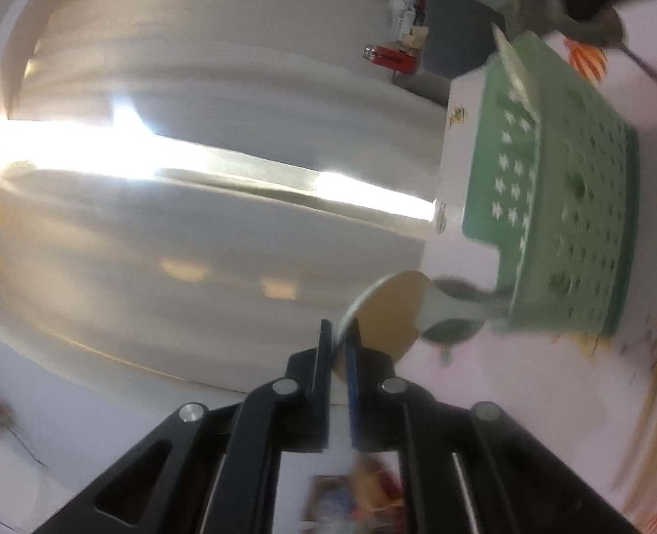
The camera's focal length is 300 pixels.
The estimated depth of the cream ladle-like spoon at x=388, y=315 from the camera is 5.0 inches.
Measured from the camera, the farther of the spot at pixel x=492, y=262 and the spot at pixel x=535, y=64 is the spot at pixel x=492, y=262.
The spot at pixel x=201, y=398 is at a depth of 41.4 inches.
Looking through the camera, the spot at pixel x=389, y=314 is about 5.0 inches away.
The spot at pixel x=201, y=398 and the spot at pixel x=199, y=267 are 20.7 inches apart.
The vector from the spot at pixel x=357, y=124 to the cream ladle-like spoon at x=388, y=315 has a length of 42.4 inches.
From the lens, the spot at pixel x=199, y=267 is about 43.0 inches away.
